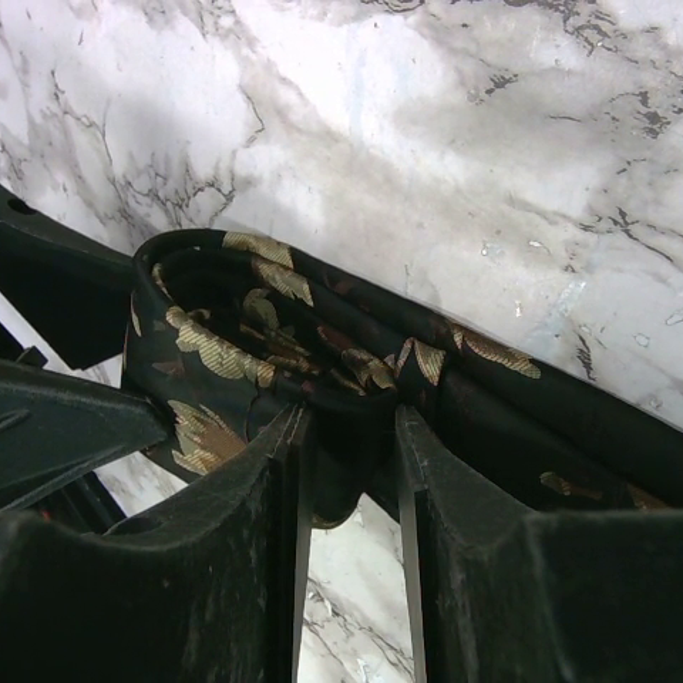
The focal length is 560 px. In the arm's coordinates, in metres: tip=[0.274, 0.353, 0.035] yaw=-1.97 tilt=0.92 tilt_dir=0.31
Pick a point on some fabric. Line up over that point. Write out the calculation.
Fabric: at (246, 327)
Where the gripper would land: (354, 418)
Offset right in the picture ≈ -0.042 m
Offset up in the picture ≈ 0.020 m
Picture right, in the arm's axes = (cos(yaw), sin(yaw)) = (cos(-1.97), sin(-1.97)) = (-0.389, -0.921)
Picture up, in the arm's axes = (-sin(yaw), cos(yaw)) = (0.921, -0.389)
Move = offset right × picture right + offset up × picture up = -0.042 × (-0.389, -0.921) + 0.020 × (0.921, -0.389) = (0.035, 0.031) m
Target = tip + move = (0.274, 0.353) + (0.035, 0.031) = (0.309, 0.384) m
Length of the move = √(0.035² + 0.031²) = 0.047 m
Lined up to begin with (within 0.02 m)? 0.047 ≥ 0.02, so no
